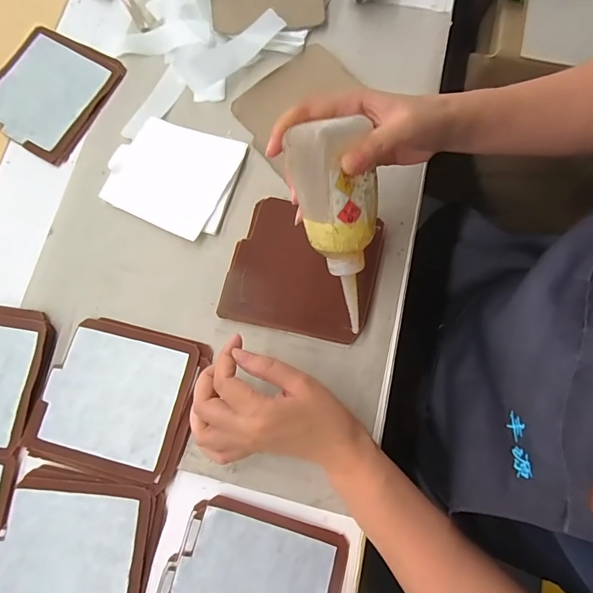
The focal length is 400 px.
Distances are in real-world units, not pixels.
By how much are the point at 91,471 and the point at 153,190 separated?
27.6 cm

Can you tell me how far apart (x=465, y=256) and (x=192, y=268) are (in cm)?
36.4

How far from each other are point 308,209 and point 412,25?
312 millimetres

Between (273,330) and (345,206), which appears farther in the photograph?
(273,330)

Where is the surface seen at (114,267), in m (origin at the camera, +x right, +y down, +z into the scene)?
(-0.186, -0.030, 0.397)

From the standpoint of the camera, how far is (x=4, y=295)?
391mm

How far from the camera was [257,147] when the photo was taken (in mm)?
425

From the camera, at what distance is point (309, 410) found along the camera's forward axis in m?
0.302

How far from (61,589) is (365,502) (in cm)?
26.7

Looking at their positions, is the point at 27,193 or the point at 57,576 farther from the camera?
the point at 27,193

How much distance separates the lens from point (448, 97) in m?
0.320

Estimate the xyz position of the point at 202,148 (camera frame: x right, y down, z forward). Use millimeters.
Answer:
(-101, -159, 423)

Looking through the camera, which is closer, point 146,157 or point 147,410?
point 147,410

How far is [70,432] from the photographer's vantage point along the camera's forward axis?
356 millimetres

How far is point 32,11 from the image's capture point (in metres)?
0.468

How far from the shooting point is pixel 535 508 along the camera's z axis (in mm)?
227

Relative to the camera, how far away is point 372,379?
1.199ft

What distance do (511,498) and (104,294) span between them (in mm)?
378

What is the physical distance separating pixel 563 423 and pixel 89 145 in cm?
48.1

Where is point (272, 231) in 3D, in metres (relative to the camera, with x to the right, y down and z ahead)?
(-0.024, -0.064, 0.395)

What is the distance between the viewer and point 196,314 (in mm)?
387

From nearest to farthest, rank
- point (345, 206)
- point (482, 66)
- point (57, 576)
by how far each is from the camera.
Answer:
point (345, 206), point (57, 576), point (482, 66)

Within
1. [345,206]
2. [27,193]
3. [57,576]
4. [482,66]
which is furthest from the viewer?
[482,66]
